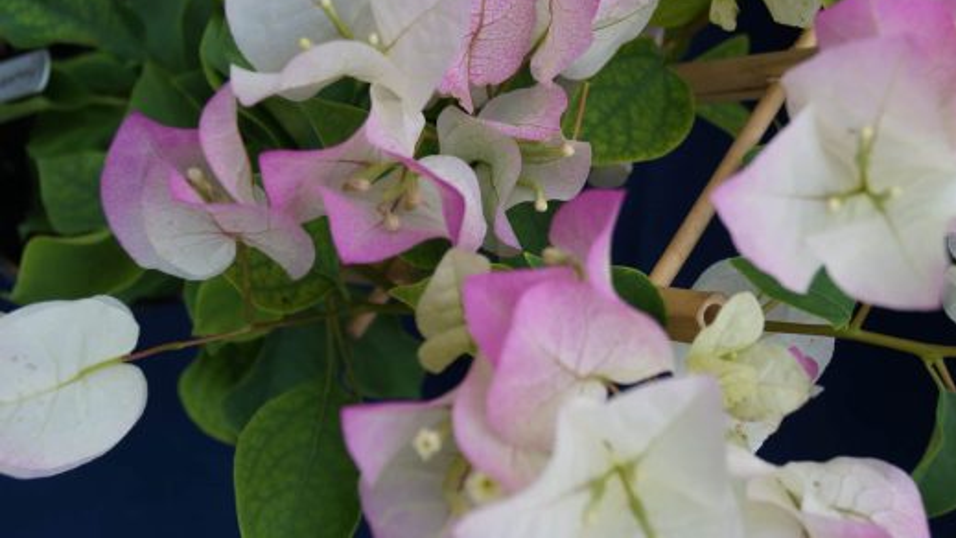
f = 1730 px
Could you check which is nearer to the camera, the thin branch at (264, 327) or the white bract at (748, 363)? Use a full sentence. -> Of the thin branch at (264, 327) and the white bract at (748, 363), the shallower in depth is the white bract.
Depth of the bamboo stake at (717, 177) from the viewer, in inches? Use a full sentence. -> The bamboo stake at (717, 177) is at a depth of 20.4 in.
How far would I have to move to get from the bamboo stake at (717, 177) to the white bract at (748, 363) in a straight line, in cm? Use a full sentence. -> distance from the bamboo stake at (717, 177) to the white bract at (748, 363) is roughly 8.6 cm
